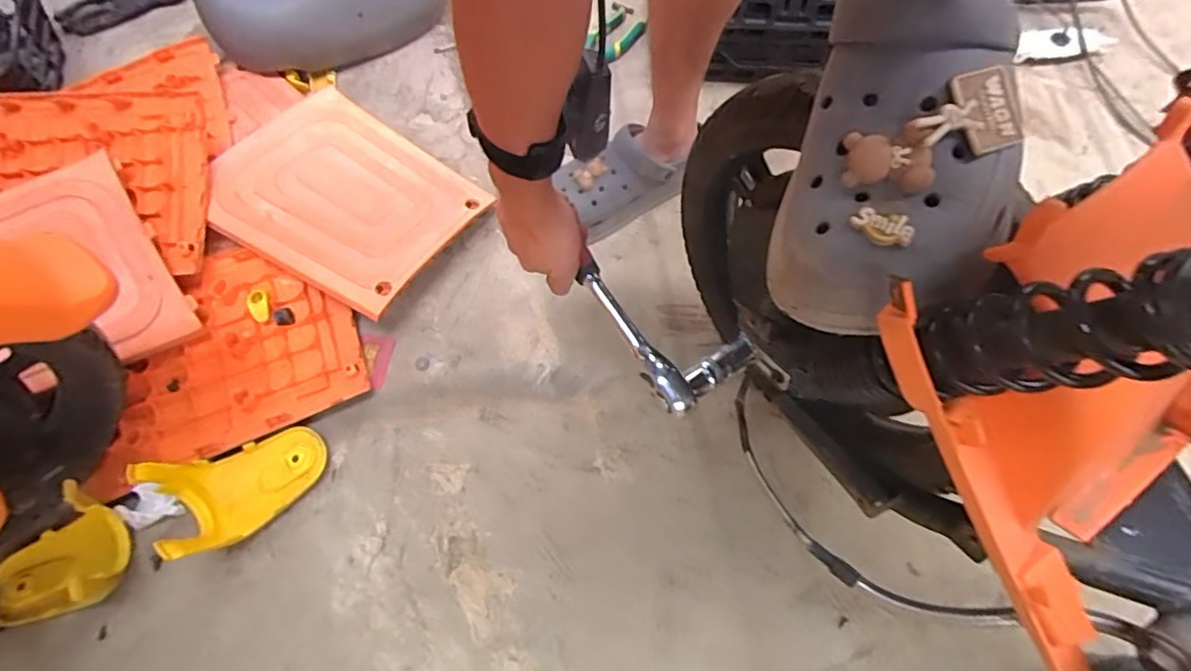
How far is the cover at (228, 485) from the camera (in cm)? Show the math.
Opposite edges: (129, 481), (321, 436)
Actual size ≈ 21.1 cm
Size in the image = √((321 − 129)² + (481 − 436)²) = 197 px
Focal length ≈ 570 px
Distance = focal length × actual size / size in the image = 570 × 21.1 / 197 = 61.1 cm
